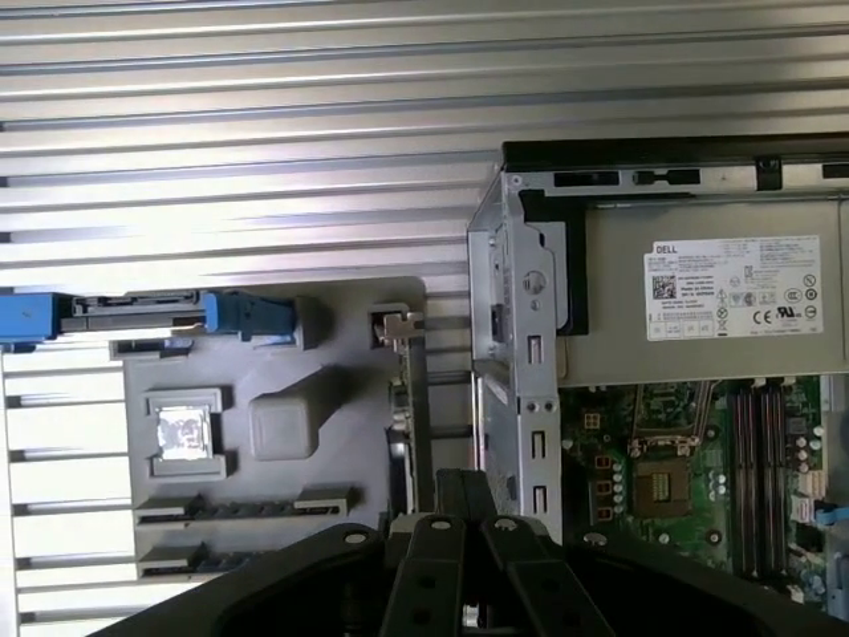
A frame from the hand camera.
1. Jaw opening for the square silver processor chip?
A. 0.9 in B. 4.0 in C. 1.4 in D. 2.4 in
C.
